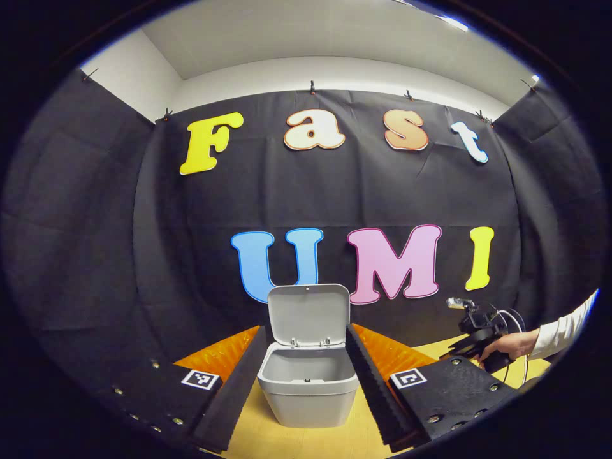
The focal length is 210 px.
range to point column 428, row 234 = 660 millimetres
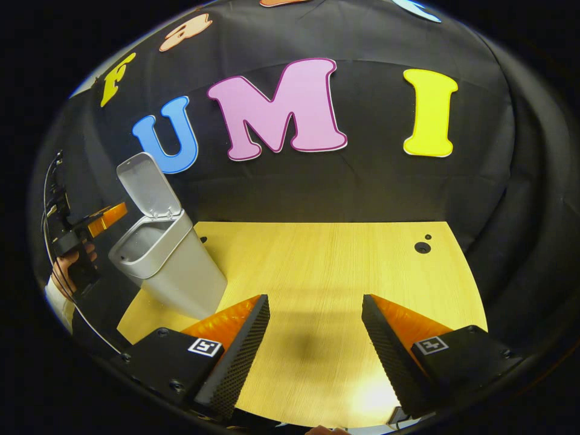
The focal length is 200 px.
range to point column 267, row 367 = 313 millimetres
